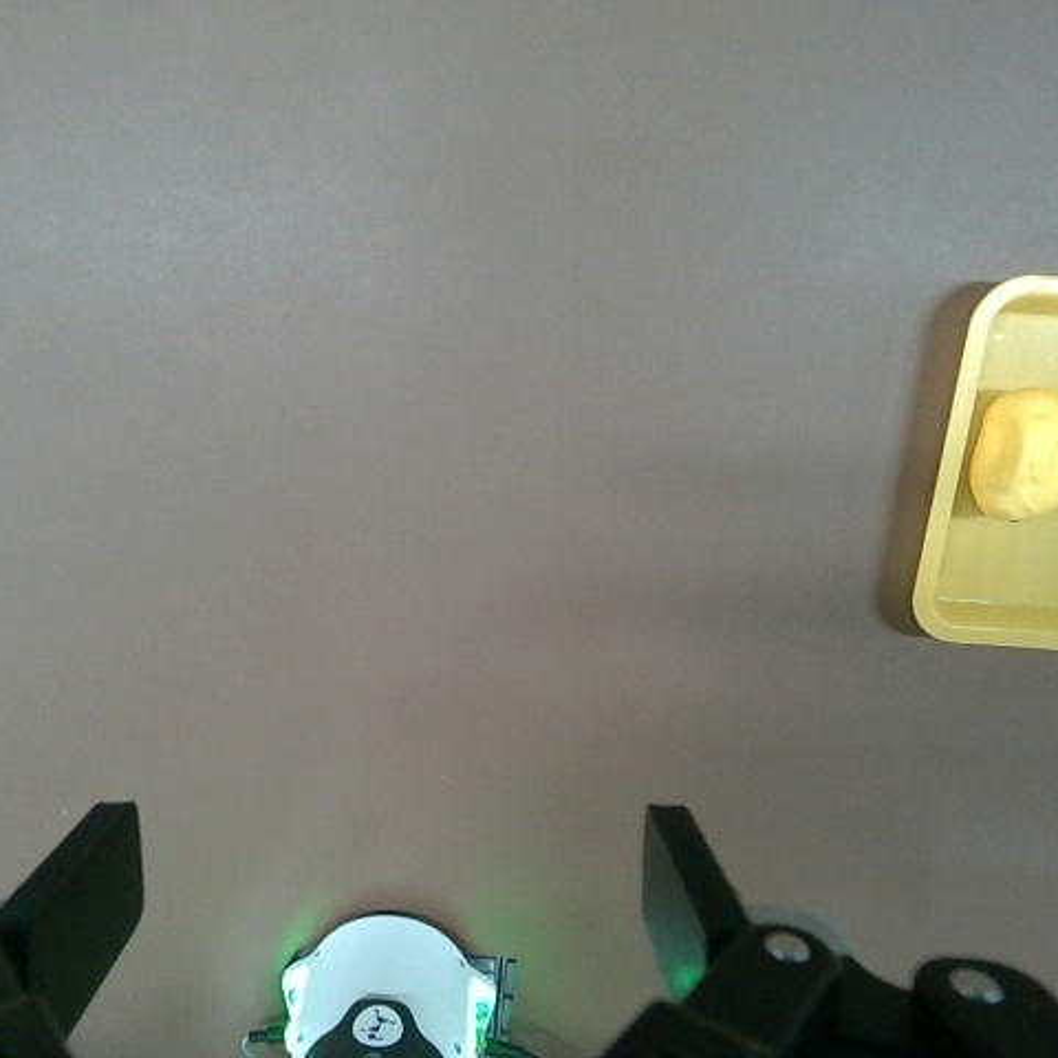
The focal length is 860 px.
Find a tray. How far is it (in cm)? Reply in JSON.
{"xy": [1037, 613], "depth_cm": 63.3}
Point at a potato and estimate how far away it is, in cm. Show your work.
Position in the image: (1023, 452)
Edges: (1004, 518), (1046, 391)
Apparent size = sqrt((1046 - 1004)^2 + (518 - 391)^2) = 134 px
Physical size ≈ 8.9 cm
Depth = focal length * physical size / apparent size = 860 * 8.9 / 134 = 57.1 cm
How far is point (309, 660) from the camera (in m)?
0.678
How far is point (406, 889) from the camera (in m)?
0.722
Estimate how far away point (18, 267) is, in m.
0.619
